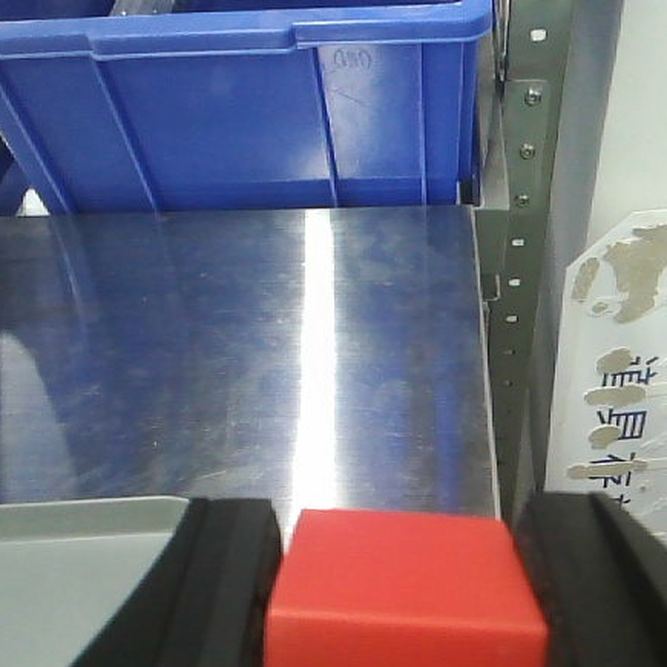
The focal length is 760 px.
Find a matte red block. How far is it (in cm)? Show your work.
Location: (405, 606)
Opposite edges: (266, 622), (546, 622)
Span in pixels = 546 − 266 = 280 px
Actual span ≈ 3.2 cm
Distance = focal length × actual span / span in pixels = 760 × 3.2 / 280 = 8.7 cm
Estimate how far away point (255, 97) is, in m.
0.501
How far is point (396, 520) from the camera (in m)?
0.107
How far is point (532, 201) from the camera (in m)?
0.714
